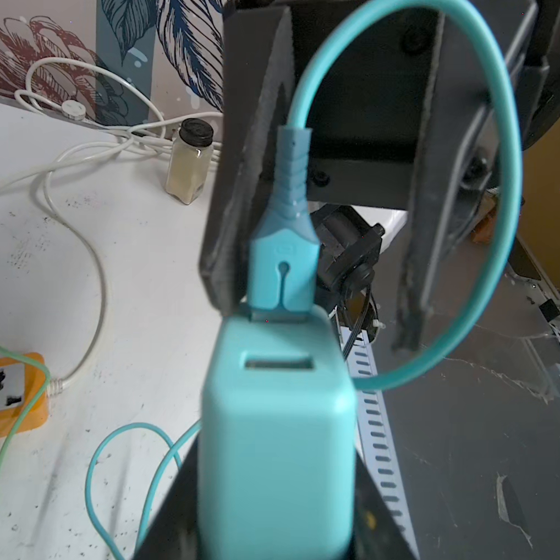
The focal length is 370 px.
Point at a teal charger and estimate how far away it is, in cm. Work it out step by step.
Pixel: (278, 455)
Edges: (199, 438), (354, 438)
Apparent size = 354 - 199 = 155 px
Real size: about 2.4 cm
Depth = focal length * real size / apparent size = 370 * 2.4 / 155 = 5.7 cm
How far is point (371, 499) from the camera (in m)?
0.07
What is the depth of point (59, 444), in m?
0.30
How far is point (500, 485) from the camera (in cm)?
41.2
